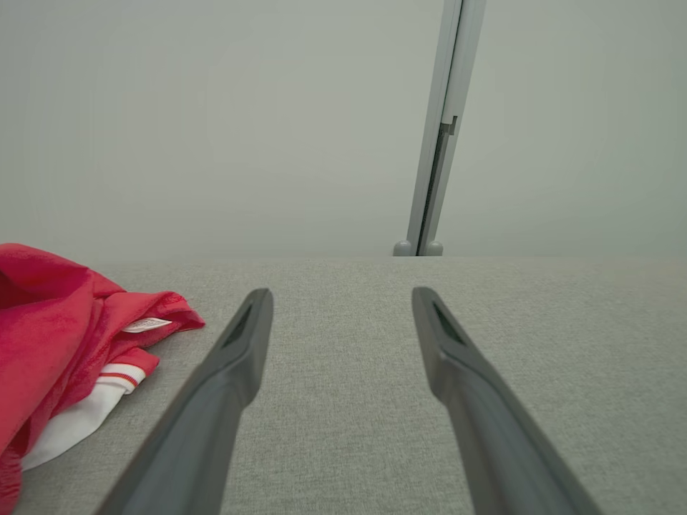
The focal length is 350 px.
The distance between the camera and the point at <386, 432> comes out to 8.5 in.
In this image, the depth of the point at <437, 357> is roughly 3.2 in.
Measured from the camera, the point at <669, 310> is 14.3 in away.
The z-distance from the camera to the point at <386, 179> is 28.4 in.
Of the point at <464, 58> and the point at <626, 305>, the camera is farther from the point at <464, 58>.
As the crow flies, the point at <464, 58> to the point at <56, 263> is 26.7 in.
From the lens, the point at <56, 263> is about 8.8 in away.
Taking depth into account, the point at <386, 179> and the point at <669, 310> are 19.6 in apart.
